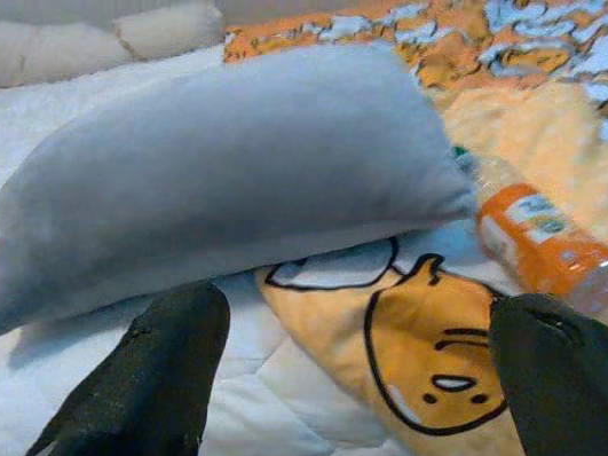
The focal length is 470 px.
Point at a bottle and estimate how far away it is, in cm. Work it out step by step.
Pixel: (554, 258)
Edge pixels: (503, 262), (551, 203)
Apparent size = √((551 − 503)² + (262 − 203)²) = 76 px
True size ≈ 5.1 cm
Distance = focal length × true size ÷ apparent size = 470 × 5.1 ÷ 76 = 31.5 cm
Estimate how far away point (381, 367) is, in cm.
34.5
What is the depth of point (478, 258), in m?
0.357
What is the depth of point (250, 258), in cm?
38.3
